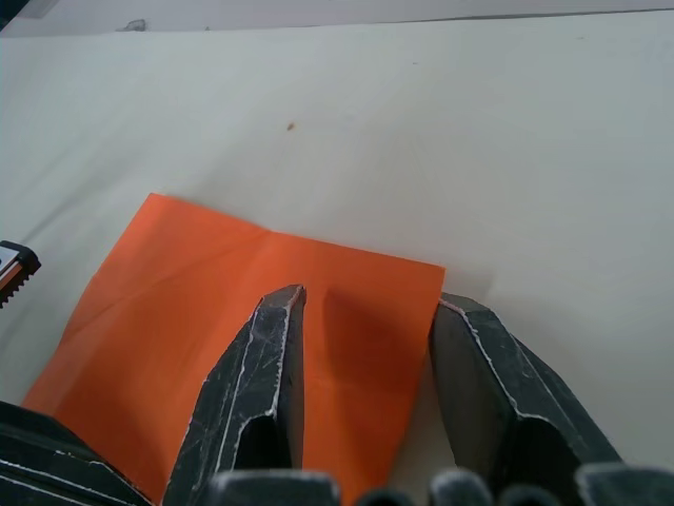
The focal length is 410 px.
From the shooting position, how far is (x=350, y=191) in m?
0.14

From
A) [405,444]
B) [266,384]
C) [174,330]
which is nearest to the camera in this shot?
[266,384]

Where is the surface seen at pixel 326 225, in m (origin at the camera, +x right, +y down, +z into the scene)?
(-0.004, -0.009, 0.141)

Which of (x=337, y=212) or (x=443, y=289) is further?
(x=337, y=212)

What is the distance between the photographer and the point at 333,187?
149 millimetres

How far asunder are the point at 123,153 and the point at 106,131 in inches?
1.16

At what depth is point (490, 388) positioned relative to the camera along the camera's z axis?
0.07m

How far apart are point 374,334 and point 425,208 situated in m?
0.05

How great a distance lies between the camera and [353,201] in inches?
5.58

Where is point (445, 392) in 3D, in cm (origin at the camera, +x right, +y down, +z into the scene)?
(2.2, 2.9, 8.4)

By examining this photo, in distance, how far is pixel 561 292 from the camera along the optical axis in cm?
10.0

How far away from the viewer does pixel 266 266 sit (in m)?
0.13

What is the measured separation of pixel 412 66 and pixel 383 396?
4.97 inches

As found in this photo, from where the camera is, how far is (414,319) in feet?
0.32

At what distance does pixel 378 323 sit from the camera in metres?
0.10

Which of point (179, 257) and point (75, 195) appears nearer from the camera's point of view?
point (179, 257)

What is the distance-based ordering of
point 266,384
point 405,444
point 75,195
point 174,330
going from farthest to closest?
point 75,195
point 174,330
point 405,444
point 266,384

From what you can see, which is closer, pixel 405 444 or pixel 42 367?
pixel 405 444

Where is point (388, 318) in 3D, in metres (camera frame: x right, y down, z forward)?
(0.012, 0.017, 0.101)

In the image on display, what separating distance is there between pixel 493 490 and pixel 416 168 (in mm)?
97

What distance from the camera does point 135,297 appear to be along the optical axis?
0.15m

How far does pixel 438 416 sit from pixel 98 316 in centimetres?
12.5

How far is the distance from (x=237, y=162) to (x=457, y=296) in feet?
0.38
